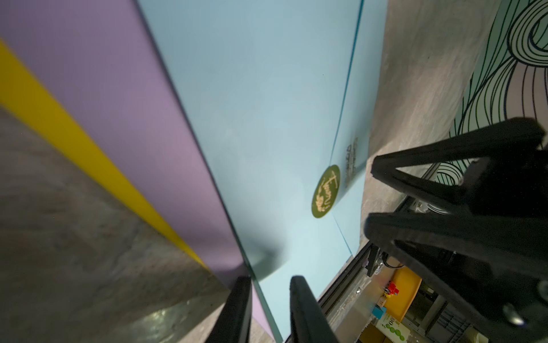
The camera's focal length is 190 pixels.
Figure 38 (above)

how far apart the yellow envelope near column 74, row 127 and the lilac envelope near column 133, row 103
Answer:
It comes to 0.012 meters.
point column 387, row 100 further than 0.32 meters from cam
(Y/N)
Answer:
N
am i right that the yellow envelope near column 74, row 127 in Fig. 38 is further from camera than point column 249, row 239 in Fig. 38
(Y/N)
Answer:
N
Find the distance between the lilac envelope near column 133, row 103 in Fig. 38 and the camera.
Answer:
About 0.046 meters from the camera.
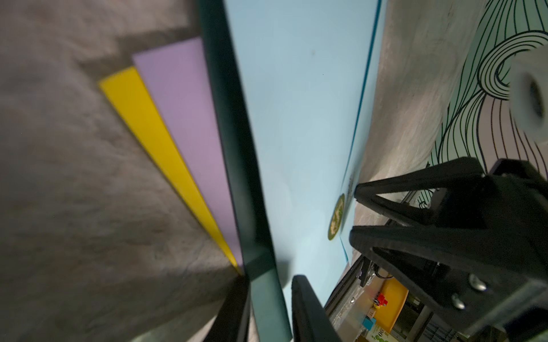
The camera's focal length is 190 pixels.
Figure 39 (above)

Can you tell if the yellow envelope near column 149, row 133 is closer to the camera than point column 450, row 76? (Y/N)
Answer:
Y
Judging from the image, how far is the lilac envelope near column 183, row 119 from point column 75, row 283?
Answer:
Roughly 0.048 meters.
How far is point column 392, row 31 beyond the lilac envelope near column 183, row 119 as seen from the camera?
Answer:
Roughly 0.068 meters.
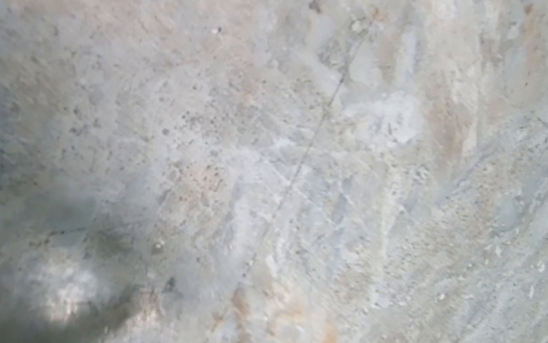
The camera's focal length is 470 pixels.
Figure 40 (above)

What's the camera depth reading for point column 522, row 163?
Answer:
Looks like 0.231 meters.
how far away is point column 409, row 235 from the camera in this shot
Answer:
Depth: 0.184 meters.
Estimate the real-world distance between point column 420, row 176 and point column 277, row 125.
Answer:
They're about 0.071 meters apart.
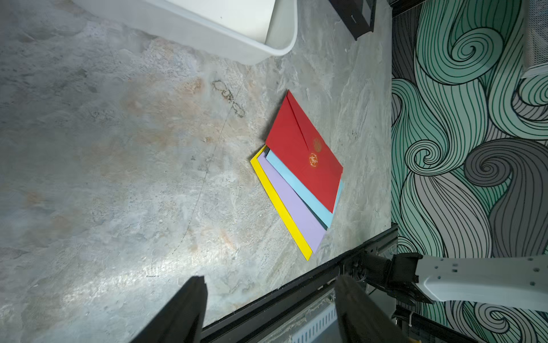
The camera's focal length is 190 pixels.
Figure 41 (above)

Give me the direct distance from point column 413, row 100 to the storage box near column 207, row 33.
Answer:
It comes to 0.743 meters.
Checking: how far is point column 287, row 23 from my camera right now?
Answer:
That's 0.251 meters.
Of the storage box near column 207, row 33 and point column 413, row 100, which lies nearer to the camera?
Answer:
The storage box near column 207, row 33, by the look of it.
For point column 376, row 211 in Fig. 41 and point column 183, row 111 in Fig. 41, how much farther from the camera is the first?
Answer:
0.372 meters, approximately.
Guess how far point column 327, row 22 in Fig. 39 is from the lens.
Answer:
Its depth is about 0.066 meters.
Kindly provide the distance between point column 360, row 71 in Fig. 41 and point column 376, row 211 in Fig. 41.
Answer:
0.384 meters or so.
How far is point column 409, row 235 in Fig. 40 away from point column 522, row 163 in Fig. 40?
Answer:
Around 0.077 meters.
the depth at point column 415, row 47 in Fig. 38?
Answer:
Its depth is about 0.146 meters.
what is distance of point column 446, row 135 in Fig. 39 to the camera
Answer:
Point column 446, row 135 in Fig. 39 sits about 0.490 meters away.
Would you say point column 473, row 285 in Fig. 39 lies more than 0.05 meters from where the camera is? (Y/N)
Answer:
Y
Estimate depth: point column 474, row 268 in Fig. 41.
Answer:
0.311 meters.
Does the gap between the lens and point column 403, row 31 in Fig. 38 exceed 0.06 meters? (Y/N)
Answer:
Y
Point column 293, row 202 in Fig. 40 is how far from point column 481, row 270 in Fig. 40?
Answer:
approx 0.120 meters
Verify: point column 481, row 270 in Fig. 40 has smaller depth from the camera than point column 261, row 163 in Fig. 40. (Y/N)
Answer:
N
